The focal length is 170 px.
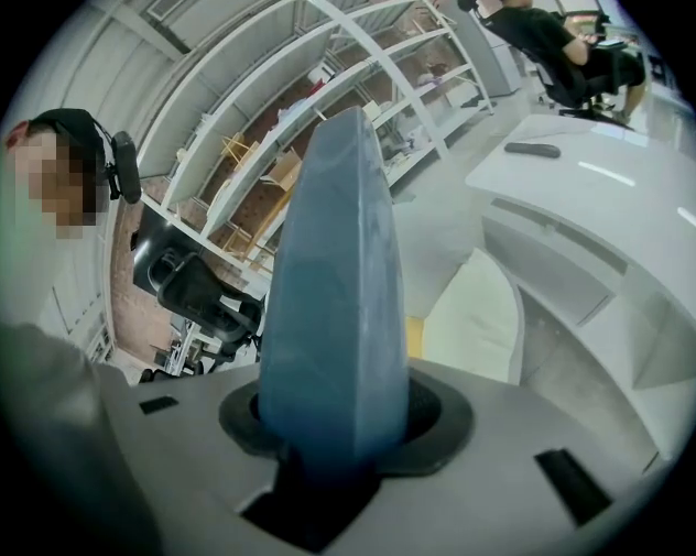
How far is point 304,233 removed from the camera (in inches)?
2.72

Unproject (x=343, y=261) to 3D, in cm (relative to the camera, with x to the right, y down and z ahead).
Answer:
(-0.2, -0.6, 6.3)

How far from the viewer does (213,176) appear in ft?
3.708

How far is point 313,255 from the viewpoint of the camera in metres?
0.066

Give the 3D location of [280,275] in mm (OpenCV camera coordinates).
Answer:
(-28, -1, 66)

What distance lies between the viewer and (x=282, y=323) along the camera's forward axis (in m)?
0.061

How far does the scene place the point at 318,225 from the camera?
6.9 cm

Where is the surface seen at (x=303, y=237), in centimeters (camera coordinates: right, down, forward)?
(-1.9, -1.7, 6.9)

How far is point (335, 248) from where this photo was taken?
0.214 feet

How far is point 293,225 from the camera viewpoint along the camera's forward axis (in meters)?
0.071

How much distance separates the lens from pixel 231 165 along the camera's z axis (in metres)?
1.148

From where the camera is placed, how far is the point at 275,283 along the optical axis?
2.62 inches
